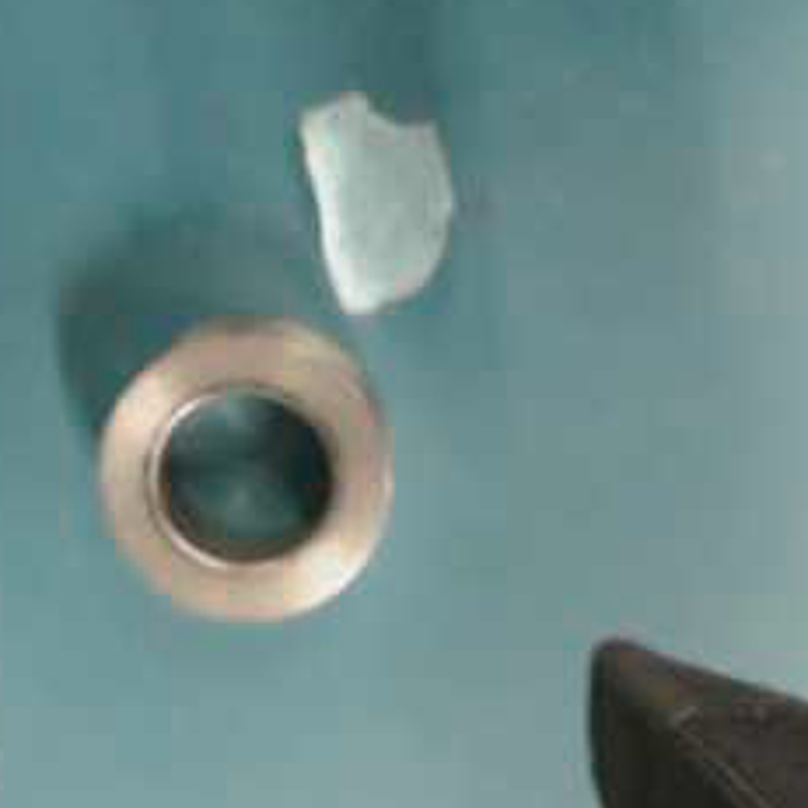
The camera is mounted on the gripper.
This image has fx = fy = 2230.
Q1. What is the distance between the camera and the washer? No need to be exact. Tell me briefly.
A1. Looks like 19 cm.

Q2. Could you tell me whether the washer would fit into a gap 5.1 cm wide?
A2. yep

